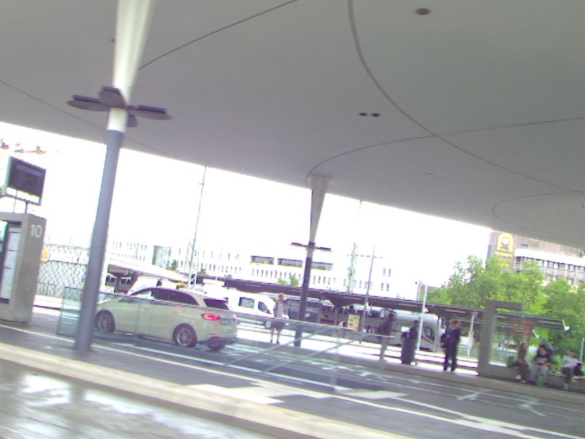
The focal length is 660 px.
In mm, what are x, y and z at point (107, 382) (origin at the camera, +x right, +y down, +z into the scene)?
(-2552, 2151, 8769)

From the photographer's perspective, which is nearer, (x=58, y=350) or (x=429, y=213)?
(x=58, y=350)

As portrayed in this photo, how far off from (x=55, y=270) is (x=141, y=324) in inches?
1492

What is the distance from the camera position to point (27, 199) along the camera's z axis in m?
15.8

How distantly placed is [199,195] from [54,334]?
39850 millimetres

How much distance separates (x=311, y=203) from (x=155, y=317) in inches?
437

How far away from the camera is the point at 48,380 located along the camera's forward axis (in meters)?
8.55

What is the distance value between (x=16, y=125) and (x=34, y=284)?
13.5 m

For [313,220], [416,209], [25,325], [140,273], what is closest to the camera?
[25,325]

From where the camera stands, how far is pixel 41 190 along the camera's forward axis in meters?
16.2

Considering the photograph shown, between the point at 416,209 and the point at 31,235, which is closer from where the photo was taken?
the point at 31,235

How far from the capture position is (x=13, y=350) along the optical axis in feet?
31.8

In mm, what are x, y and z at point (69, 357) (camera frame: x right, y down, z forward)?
(-3456, 2042, 9850)

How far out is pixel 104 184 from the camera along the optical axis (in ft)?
37.5

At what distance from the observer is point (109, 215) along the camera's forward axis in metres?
11.4

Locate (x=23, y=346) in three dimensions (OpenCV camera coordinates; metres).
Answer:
(-4.33, 1.95, 10.17)

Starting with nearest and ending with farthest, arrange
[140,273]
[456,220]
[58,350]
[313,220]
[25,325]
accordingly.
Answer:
[58,350] → [25,325] → [313,220] → [456,220] → [140,273]

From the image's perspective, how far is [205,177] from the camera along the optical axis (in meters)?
53.3

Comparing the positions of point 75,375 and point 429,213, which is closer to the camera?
point 75,375

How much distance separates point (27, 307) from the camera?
1513 centimetres

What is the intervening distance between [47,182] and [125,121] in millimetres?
5779

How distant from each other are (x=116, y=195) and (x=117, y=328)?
7192 mm

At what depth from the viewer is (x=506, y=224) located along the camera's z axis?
3168 centimetres
